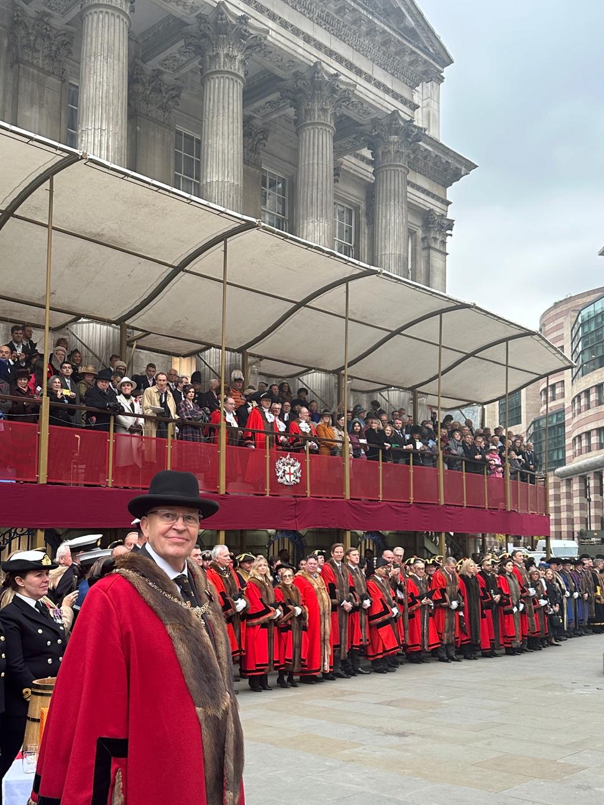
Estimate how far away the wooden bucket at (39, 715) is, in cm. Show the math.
Endpoints: (43, 678), (28, 754)
Actual span ≈ 40.7 cm
Span in pixels = √((43 − 28)² + (754 − 678)²) = 77 px
Focal length ≈ 820 px
Distance = focal length × actual span / span in pixels = 820 × 40.7 / 77 = 433.4 cm
